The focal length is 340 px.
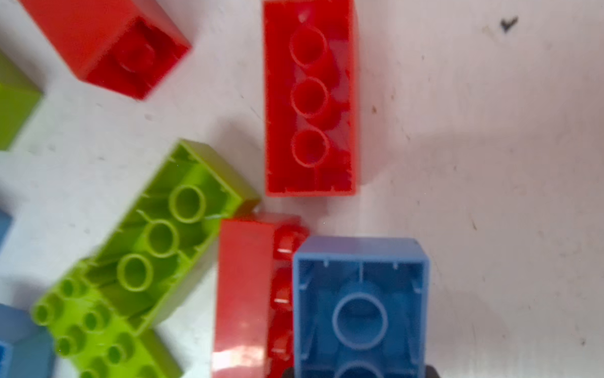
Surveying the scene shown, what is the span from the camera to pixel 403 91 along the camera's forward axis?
0.13m

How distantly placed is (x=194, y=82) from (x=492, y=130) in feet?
0.41

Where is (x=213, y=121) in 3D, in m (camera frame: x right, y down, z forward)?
(-0.036, -0.027, 0.153)

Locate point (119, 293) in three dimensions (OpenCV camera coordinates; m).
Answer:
(-0.068, 0.038, 0.143)

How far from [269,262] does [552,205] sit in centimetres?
10.5

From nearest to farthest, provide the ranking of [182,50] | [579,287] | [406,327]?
[406,327] → [579,287] → [182,50]

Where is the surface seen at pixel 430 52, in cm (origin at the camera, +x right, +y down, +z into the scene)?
(5.0, -5.0, 12.7)

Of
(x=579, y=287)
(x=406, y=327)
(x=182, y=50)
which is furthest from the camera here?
(x=182, y=50)

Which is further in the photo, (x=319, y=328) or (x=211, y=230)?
(x=211, y=230)

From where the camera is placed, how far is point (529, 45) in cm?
11.7

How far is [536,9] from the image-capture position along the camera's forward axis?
11.6 cm

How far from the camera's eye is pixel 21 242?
17.9 cm

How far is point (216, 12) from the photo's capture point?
0.15 meters

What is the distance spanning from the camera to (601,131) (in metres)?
0.11

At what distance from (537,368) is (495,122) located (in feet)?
0.29

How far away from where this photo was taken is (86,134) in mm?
169

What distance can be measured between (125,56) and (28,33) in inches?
2.71

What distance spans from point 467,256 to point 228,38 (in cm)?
12.8

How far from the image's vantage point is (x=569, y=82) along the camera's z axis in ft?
0.37

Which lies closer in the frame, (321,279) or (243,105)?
(321,279)

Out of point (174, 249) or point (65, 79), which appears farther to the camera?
point (65, 79)

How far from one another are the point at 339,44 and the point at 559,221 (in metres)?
0.10

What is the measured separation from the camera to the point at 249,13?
0.15 m
